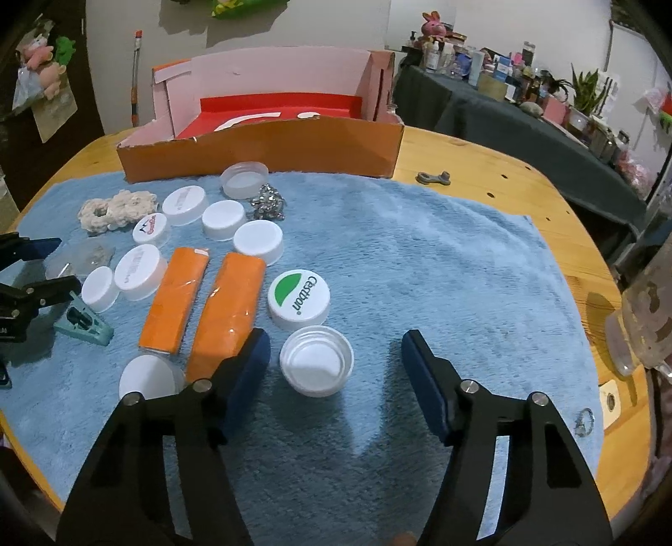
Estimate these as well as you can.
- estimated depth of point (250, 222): 6.0 in.
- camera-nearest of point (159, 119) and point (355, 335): Point (355, 335).
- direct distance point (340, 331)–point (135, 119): 61.9 in.
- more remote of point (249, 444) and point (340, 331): Point (340, 331).
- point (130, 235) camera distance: 6.1 in.
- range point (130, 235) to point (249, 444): 6.8 in.
